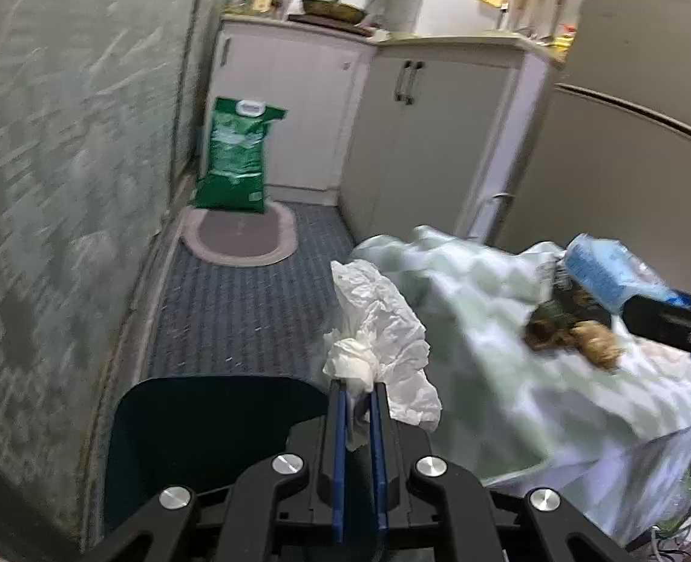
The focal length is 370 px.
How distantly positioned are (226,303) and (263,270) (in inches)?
7.43

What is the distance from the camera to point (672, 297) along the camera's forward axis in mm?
142

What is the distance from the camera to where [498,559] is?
48mm

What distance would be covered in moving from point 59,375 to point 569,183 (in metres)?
0.75

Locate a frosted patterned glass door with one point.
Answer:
(28,140)

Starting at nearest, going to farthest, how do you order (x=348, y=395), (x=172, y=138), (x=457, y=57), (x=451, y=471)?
(x=451, y=471) < (x=348, y=395) < (x=457, y=57) < (x=172, y=138)

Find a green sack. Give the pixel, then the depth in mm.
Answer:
[234, 158], 1250 mm

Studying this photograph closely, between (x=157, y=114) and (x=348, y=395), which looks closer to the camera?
(x=348, y=395)

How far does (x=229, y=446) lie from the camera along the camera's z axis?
386 millimetres

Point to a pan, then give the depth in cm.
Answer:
(331, 6), 127.9 cm

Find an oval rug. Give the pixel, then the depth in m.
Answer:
(240,234), 1.188 m

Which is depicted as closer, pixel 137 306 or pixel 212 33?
pixel 137 306

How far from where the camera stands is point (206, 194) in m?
1.27

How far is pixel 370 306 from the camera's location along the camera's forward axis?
147mm

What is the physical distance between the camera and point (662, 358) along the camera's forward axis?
0.807 ft

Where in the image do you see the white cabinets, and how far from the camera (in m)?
[422,140], 0.871 m

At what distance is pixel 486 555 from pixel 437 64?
38.57 inches

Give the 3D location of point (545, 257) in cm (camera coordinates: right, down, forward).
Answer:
(22.0, -2.8, 36.8)

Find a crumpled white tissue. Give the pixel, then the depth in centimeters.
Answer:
[385, 333], 14.3 centimeters

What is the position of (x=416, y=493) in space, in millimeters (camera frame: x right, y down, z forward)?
(16, 49, 75)

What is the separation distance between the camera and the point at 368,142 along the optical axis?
1.23 metres

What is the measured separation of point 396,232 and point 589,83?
63.6cm

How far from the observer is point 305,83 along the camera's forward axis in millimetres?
1260
